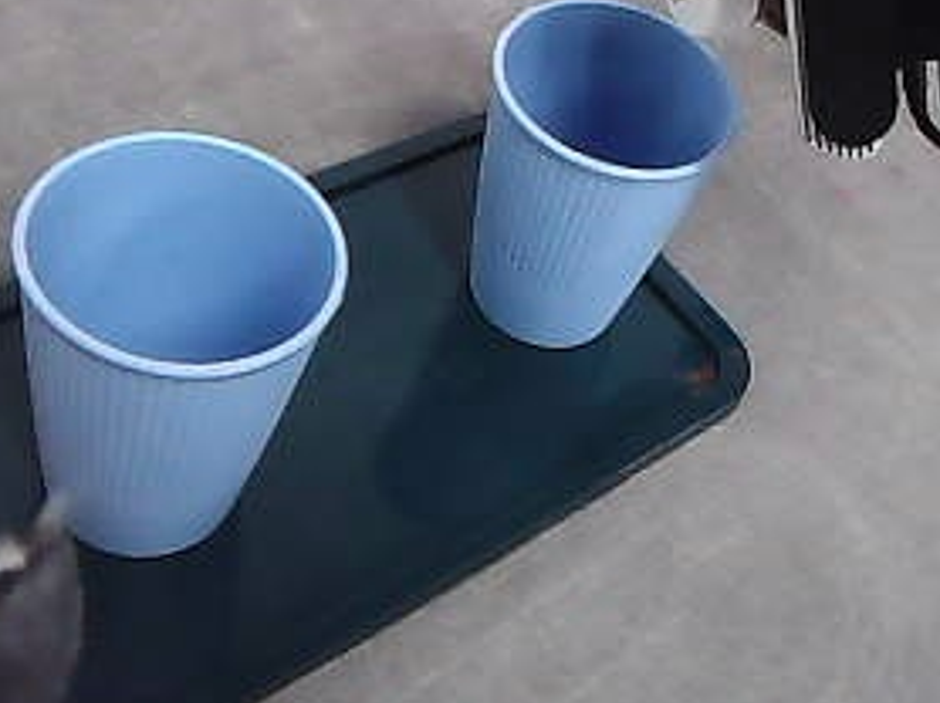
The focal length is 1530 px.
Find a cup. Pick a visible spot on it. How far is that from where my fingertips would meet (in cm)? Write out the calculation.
Where the fingertips would meet: at (656, 559), depth ≈ 12.3 cm
Cup: at (180, 258), depth ≈ 44.7 cm
Ahead = object depth − fingertip depth = 44.7 − 12.3 = 32.4 cm
Right of the fingertips ≈ -13.6 cm
Down from the fingertips ≈ -1.0 cm
Distance = √(ahead² + right² + down²) = √(32.4² + (-13.6)² + (-1.0)²) = 35.2 cm
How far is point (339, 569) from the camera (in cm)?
47.5
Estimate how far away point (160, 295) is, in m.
0.451
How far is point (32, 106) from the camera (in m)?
0.569
